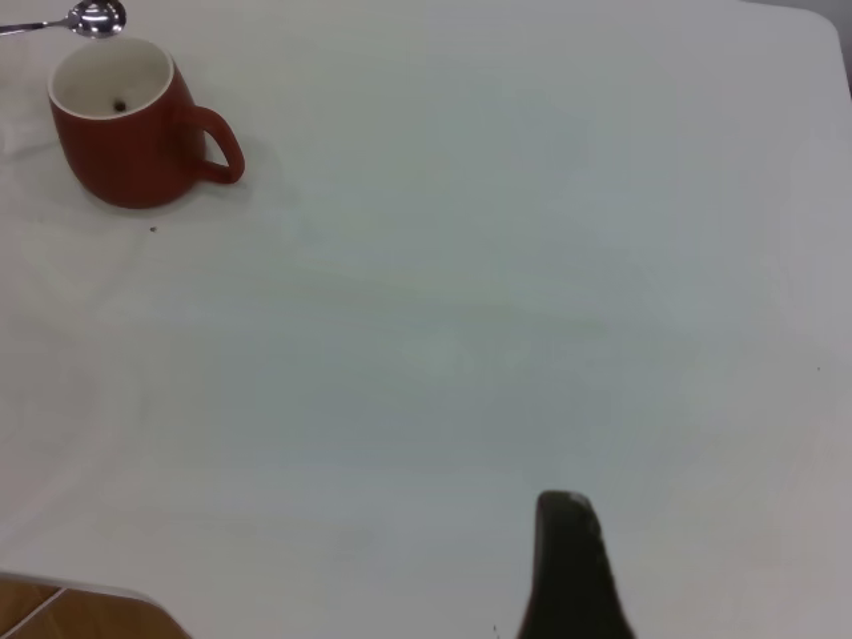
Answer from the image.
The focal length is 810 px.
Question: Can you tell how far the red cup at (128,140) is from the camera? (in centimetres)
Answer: 52.1 cm, roughly.

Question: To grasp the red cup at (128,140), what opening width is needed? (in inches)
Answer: roughly 3.5 in

